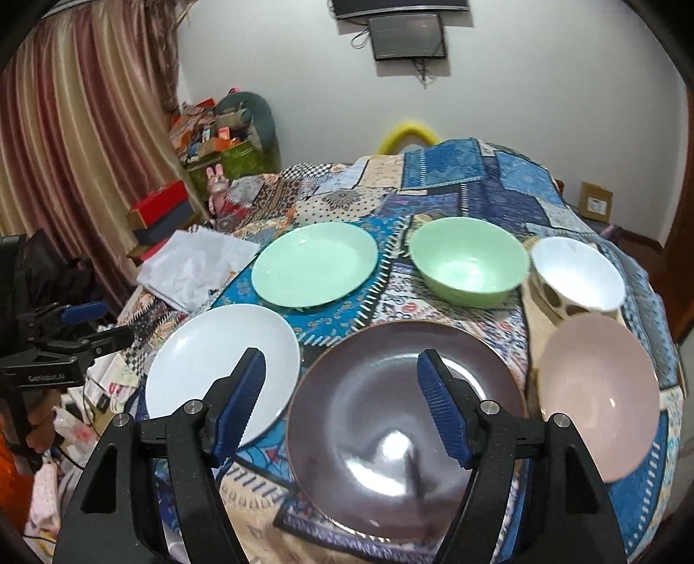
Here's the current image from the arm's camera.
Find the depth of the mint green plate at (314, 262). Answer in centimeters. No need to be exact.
40 cm.
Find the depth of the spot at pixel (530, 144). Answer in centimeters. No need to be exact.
108 cm.
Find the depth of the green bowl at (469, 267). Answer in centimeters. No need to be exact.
32 cm.
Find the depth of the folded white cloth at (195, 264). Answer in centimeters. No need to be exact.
74 cm.
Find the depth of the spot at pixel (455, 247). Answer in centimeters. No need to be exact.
33 cm.
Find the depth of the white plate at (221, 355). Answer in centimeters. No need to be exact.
28 cm.
